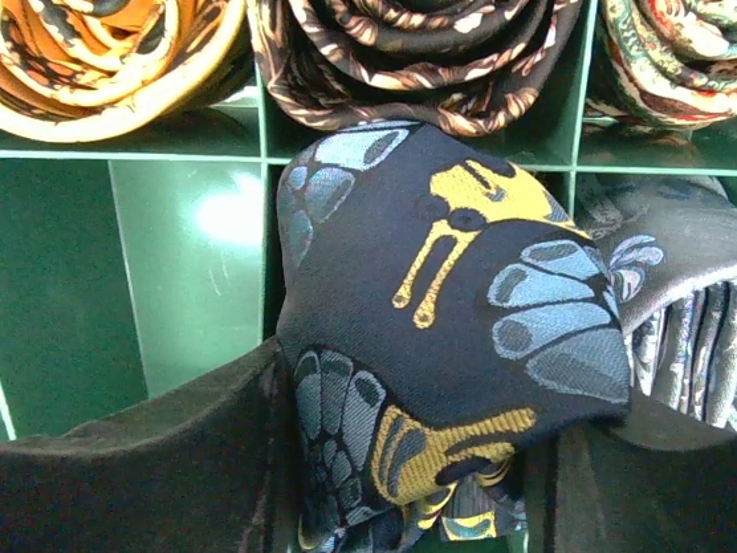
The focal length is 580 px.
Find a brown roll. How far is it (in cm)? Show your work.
Pixel: (410, 27)
Edge pixels: (252, 35), (567, 35)
Span in the image = 567 − 252 = 315 px
True span ≈ 5.4 cm
Distance from the camera = focal length × true span / span in the image = 580 × 5.4 / 315 = 9.9 cm
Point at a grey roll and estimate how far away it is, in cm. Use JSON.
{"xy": [715, 318], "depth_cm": 13.7}
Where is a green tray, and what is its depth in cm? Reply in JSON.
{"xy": [183, 279], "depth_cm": 18.0}
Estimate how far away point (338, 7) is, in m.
0.098
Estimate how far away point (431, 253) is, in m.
0.091
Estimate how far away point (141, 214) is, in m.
0.171
